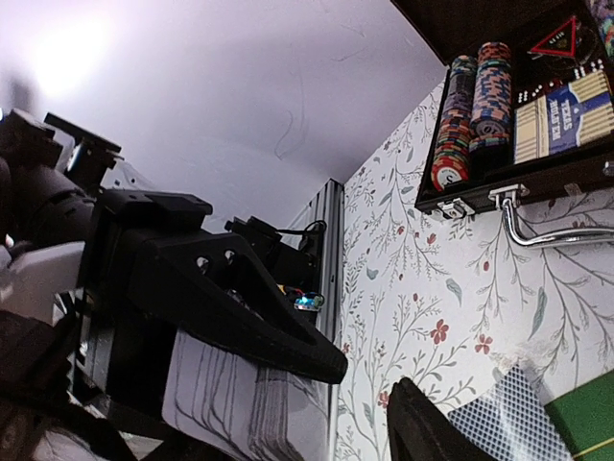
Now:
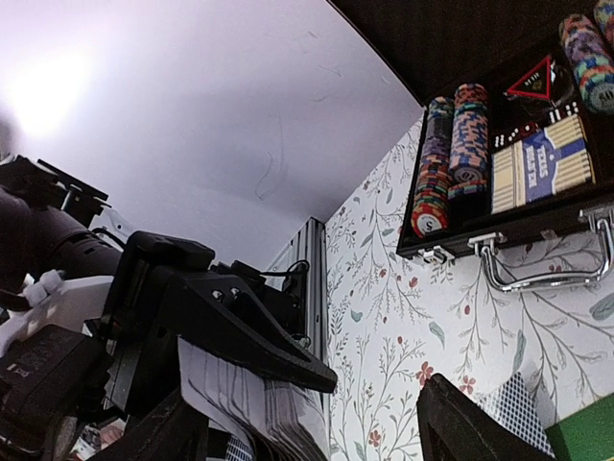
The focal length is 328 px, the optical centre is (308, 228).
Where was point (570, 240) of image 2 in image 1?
[594, 196]
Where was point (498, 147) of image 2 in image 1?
[521, 102]
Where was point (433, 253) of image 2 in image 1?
[452, 205]
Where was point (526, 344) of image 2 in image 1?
[547, 302]
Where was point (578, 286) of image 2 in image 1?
[601, 243]
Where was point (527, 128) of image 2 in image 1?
[551, 84]
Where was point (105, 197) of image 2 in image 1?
[117, 149]
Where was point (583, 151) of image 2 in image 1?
[609, 104]
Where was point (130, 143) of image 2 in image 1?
[150, 102]
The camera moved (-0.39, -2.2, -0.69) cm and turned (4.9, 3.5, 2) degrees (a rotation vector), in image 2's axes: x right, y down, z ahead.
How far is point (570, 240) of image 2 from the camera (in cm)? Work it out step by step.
Same point in image 1: (594, 196)
Lens distortion: too large to triangulate
Depth by eye: about 18.0 cm
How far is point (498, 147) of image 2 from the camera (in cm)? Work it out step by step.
Same point in image 1: (521, 102)
Lens distortion: too large to triangulate
Depth by eye: about 25.7 cm
